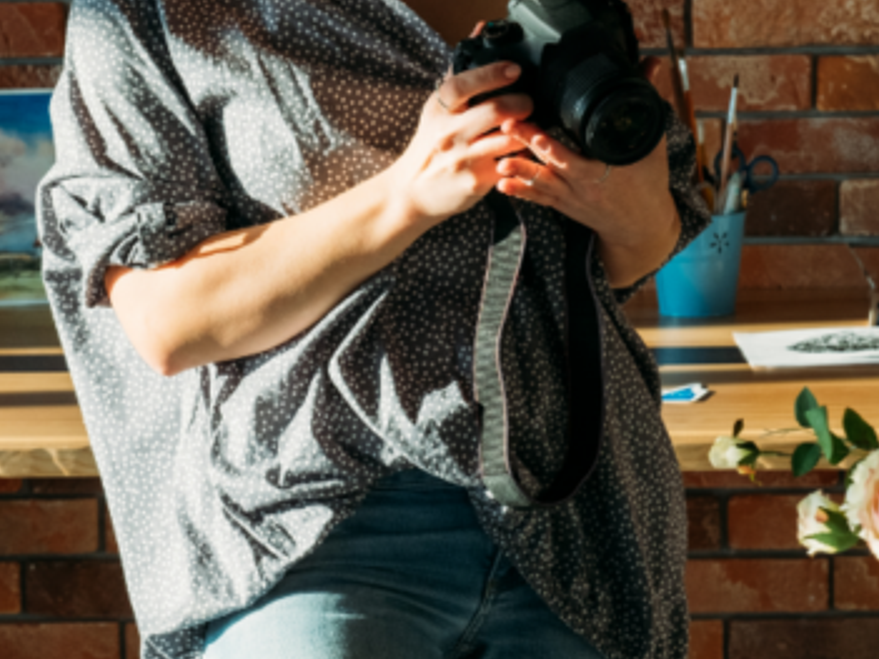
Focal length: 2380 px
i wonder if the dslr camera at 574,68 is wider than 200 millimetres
no
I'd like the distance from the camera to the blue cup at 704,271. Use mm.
2566 millimetres
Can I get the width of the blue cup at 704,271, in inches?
3 inches
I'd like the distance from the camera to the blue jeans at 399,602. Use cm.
181 centimetres
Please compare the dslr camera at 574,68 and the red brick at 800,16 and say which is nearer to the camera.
the dslr camera
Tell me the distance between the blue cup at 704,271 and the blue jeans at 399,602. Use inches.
35 inches
